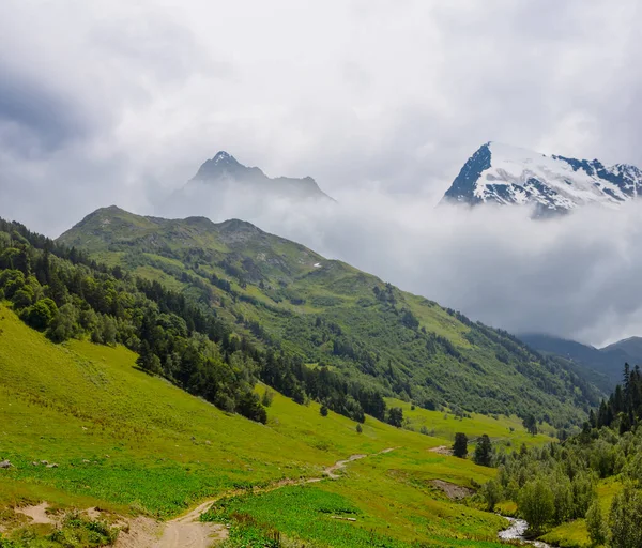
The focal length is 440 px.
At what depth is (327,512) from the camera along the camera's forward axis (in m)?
51.2

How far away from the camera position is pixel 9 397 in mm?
76562

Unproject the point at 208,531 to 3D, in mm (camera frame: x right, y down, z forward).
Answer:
(-8929, 20354, 34438)

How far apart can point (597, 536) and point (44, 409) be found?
308ft

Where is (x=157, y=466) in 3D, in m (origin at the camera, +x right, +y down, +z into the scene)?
(-23.29, 27.42, 62.16)

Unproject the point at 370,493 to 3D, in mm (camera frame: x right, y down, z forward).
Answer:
(8685, 38382, 76000)

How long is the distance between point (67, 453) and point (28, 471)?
14700 millimetres

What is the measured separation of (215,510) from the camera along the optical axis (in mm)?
43094

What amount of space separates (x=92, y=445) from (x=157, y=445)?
40.9 ft

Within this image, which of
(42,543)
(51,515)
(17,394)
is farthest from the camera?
(17,394)

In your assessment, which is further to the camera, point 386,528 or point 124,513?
point 386,528

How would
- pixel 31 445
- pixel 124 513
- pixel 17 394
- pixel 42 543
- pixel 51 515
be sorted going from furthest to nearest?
pixel 17 394 → pixel 31 445 → pixel 124 513 → pixel 51 515 → pixel 42 543

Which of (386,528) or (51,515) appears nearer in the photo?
(51,515)

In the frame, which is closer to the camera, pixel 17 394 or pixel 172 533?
pixel 172 533

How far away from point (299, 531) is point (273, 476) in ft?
124

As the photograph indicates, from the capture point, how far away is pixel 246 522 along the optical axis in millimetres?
36531

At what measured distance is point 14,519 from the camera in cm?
2584

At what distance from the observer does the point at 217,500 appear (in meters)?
49.1

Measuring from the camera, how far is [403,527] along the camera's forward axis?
179 ft

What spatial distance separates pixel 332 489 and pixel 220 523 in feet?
115

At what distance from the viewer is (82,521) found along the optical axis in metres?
28.5

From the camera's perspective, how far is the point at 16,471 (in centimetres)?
4400

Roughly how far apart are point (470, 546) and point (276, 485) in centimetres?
2918
